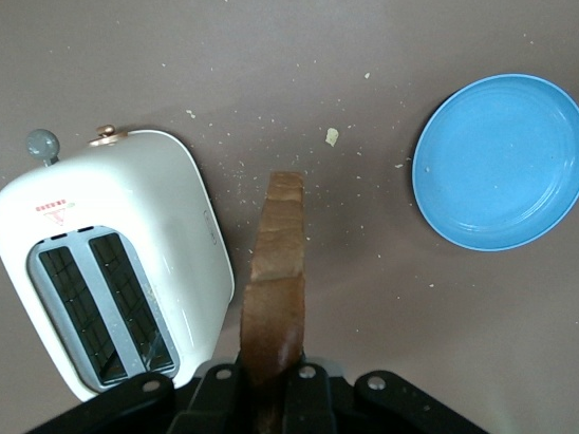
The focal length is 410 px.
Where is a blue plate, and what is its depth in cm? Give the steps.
Position in the image: (502, 155)
Opposite edges: (435, 228), (568, 95)
Apparent size = sqrt((568 - 435)^2 + (228 - 95)^2) = 188 px
Real size: about 19.8 cm
Depth = focal length * real size / apparent size = 410 * 19.8 / 188 = 43.2 cm
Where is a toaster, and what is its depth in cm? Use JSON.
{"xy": [66, 226], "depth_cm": 30.7}
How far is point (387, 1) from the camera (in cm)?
42.2
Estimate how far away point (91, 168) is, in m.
0.30
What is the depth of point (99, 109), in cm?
44.2
